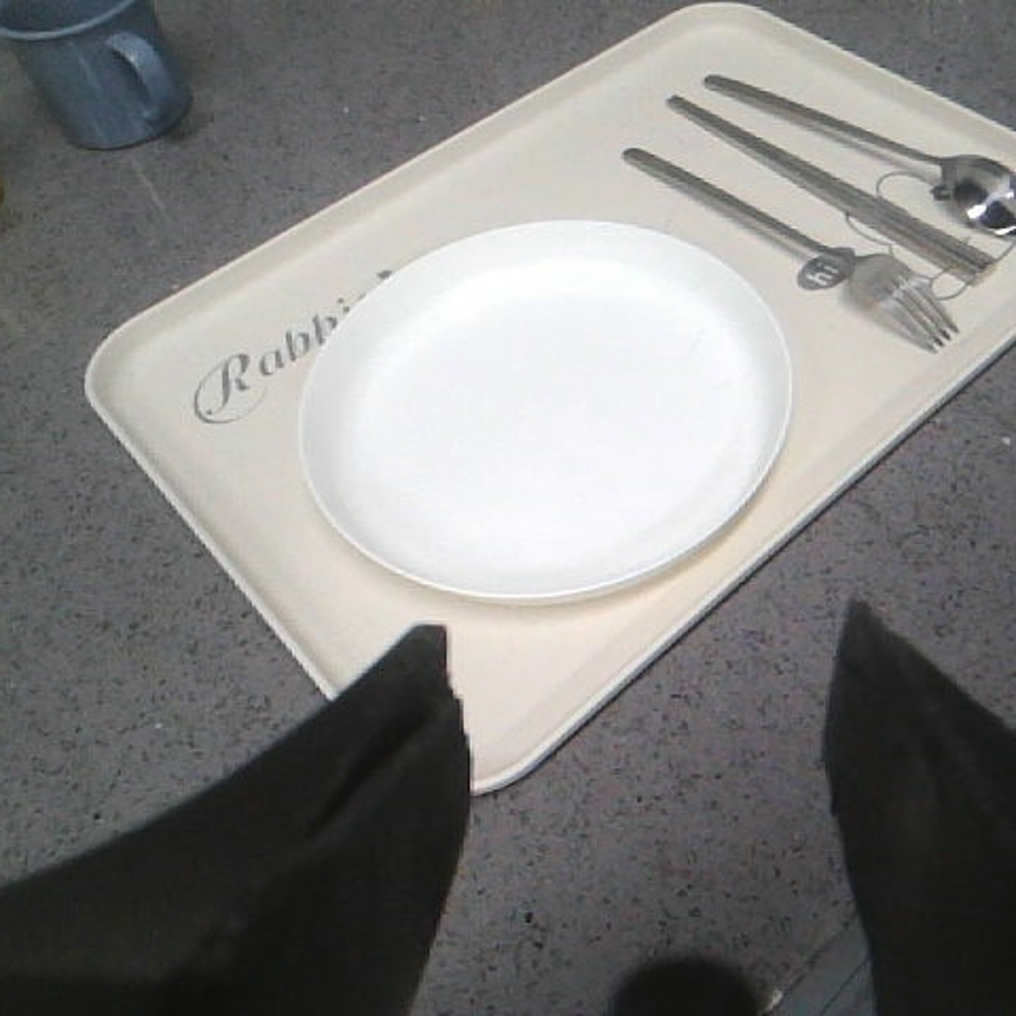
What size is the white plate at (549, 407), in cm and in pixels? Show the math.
Physical span ≈ 18.1 cm
Edges: (301, 411), (788, 411)
Span in pixels = 788 - 301 = 487 px
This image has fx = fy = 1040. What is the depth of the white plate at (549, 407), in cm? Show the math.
Distance = focal length * physical span / span in pixels = 1040 * 18.1 / 487 = 38.7 cm
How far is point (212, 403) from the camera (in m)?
0.418
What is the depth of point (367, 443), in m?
0.395
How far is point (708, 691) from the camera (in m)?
0.329
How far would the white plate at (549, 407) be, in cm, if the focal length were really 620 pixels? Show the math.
Distance = focal length * physical span / span in pixels = 620 * 18.1 / 487 = 23.0 cm
